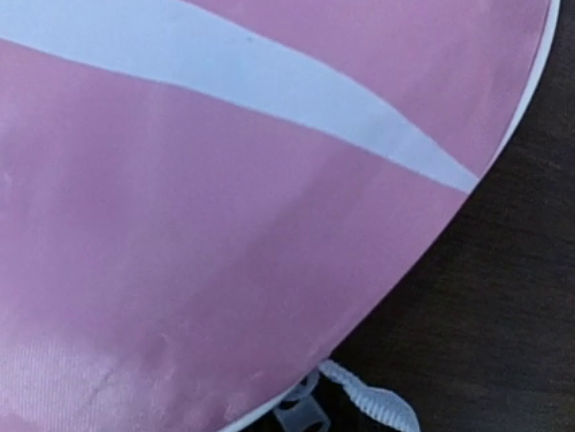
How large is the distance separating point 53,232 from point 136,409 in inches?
1.73

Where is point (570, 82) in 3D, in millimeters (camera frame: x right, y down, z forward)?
(68, -31, 91)

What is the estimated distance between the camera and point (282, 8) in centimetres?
9.2

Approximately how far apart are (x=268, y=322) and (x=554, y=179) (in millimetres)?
73

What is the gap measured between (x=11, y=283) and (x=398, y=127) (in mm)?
95

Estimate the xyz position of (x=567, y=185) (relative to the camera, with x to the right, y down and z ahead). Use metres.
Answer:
(0.066, -0.006, 0.094)

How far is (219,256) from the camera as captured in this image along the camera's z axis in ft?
0.308

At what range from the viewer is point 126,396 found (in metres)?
0.094

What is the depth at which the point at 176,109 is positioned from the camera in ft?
0.304

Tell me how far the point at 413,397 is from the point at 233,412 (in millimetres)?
42

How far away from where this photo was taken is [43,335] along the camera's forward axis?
0.093 metres

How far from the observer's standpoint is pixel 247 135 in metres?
0.093

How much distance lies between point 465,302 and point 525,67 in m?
0.056

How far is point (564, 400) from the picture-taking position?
0.100 m

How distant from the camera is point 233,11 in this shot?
0.301 feet

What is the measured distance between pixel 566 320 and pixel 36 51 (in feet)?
0.474

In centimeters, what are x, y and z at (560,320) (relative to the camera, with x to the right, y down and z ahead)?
(6.7, 2.8, 9.8)

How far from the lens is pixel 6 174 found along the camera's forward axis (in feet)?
0.307
